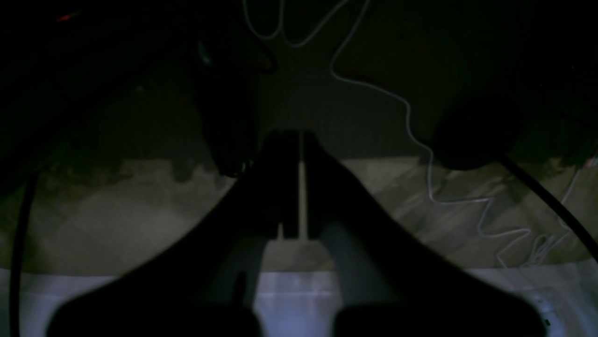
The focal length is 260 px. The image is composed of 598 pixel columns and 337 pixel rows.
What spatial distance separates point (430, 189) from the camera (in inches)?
30.17

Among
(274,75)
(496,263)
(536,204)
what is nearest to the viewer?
(274,75)

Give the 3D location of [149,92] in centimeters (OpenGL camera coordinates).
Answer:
(-32.7, 16.7, -55.8)

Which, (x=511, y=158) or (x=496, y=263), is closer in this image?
(x=511, y=158)

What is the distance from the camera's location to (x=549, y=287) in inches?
37.22

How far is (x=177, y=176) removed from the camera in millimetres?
700

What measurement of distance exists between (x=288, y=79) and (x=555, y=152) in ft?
2.552

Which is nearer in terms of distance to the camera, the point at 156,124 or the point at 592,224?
the point at 156,124

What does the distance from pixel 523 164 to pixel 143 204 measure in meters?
1.110

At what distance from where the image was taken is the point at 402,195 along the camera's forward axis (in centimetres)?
77.0

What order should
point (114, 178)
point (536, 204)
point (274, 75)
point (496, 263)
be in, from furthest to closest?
point (496, 263), point (536, 204), point (114, 178), point (274, 75)

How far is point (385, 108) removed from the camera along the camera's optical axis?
604 mm

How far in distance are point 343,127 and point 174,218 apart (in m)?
0.578

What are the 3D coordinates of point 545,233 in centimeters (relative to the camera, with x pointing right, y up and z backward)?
(89.9, -23.6, -92.0)

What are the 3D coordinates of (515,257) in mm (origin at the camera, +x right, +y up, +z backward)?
(843, -346, -989)

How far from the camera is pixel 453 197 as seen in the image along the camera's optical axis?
790mm

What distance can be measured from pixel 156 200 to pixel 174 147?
0.199m

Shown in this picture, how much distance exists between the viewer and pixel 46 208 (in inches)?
28.60

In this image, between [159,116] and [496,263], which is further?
[496,263]

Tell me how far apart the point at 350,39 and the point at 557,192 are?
85.0 centimetres

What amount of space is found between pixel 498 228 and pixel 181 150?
1.055 m

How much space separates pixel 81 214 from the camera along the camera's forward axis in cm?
74.7

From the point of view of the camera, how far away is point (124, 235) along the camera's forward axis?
2.666 ft
